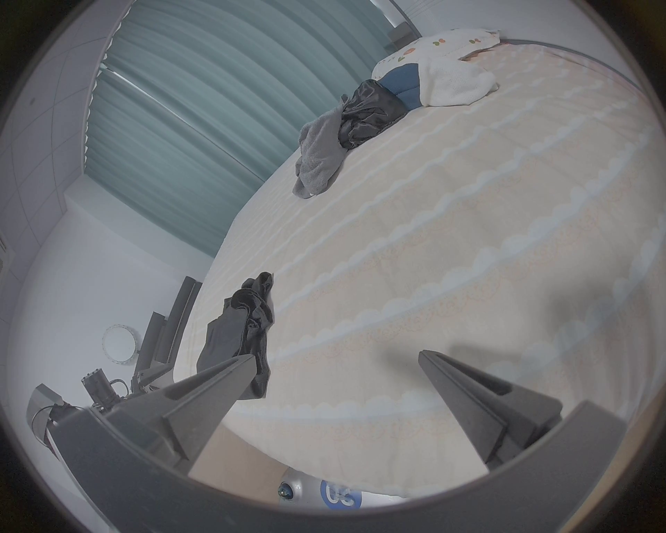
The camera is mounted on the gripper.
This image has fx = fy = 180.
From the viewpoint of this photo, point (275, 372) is 8 in away.
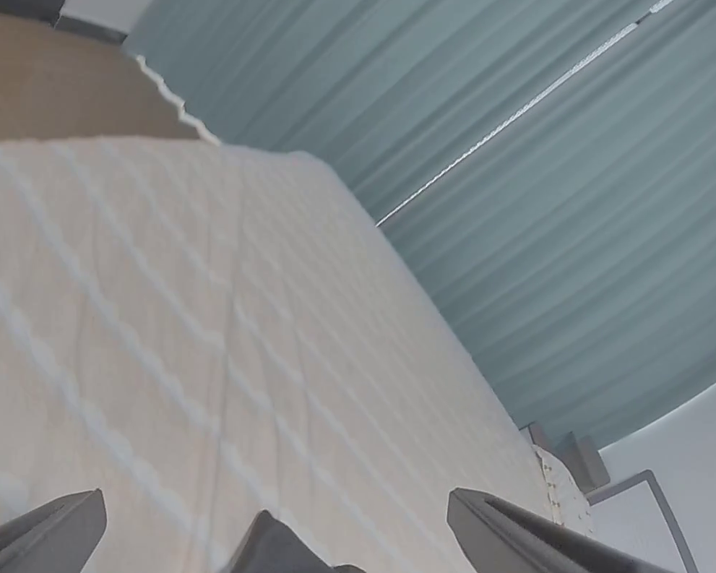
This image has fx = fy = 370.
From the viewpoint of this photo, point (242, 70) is 63 in away.
